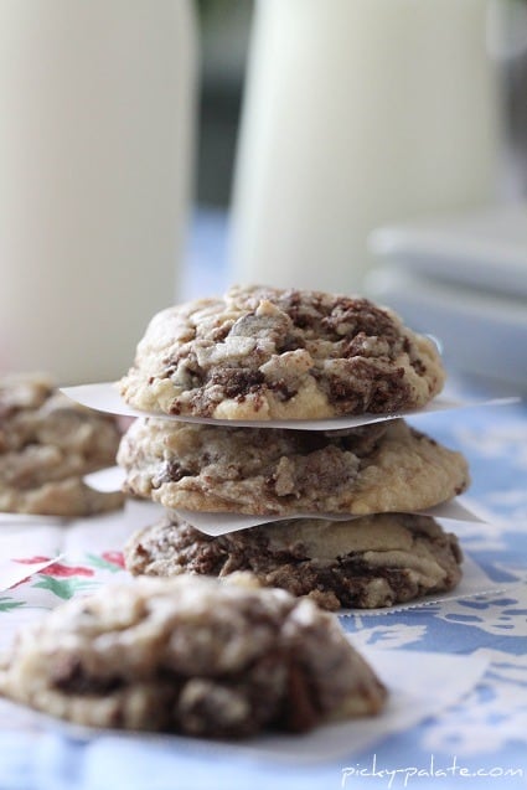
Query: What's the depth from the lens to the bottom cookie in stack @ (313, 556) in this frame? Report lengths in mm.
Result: 411 mm
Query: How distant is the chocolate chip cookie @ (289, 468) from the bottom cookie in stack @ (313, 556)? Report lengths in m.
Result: 0.02 m
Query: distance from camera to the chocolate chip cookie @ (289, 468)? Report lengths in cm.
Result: 40 cm
